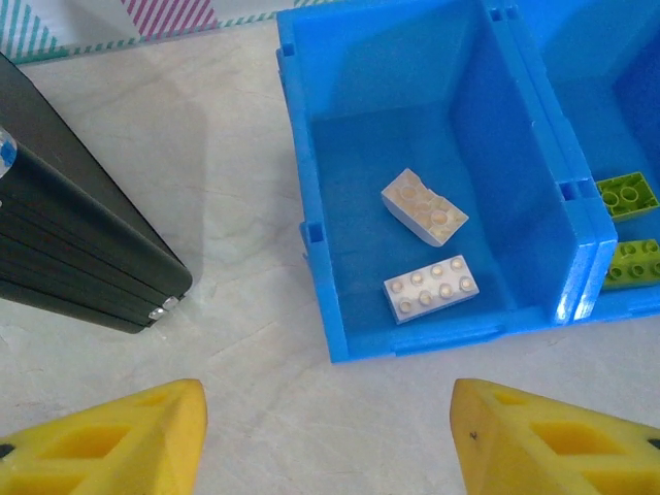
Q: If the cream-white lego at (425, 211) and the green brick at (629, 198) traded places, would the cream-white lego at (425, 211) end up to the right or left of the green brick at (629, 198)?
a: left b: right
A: b
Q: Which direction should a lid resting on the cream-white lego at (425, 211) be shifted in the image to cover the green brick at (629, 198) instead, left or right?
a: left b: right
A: b
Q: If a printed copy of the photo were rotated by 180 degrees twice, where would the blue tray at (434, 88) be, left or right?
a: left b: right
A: b
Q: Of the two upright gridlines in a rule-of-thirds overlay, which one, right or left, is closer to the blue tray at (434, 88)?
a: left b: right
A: b
